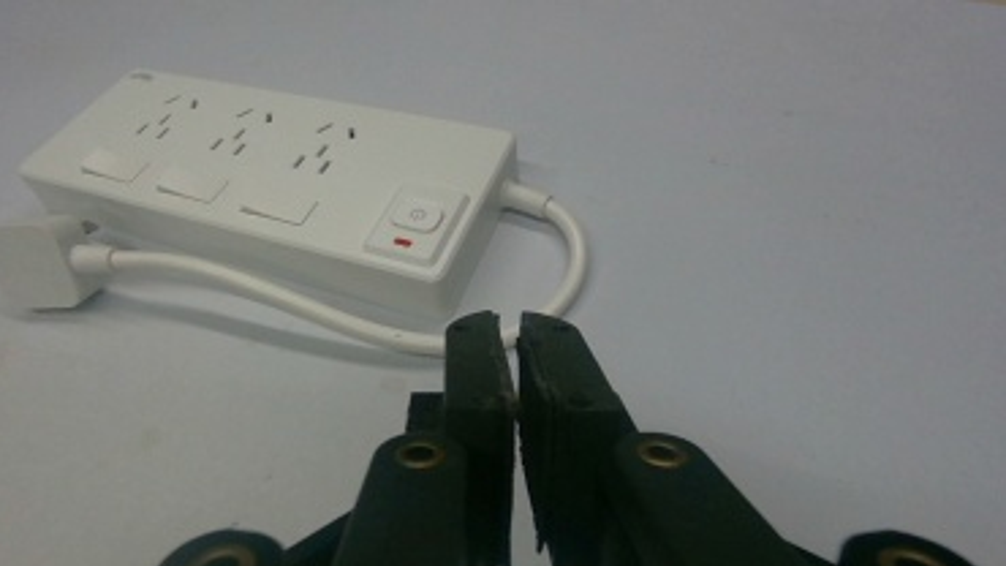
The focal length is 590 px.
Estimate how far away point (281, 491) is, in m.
0.193
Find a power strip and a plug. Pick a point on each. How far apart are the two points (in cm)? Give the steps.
Power strip: pixel (335, 197), depth ≈ 23.7 cm
Plug: pixel (25, 248), depth ≈ 22.9 cm
Gap across the image ≈ 12.2 cm
Depth gap = 23.7 - 22.9 = 0.8 cm
Distance = sqrt(gap across the image^2 + depth gap^2) = sqrt(12.2^2 + 0.8^2) = 12.2 cm
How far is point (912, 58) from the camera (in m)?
0.302
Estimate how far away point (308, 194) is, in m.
0.239
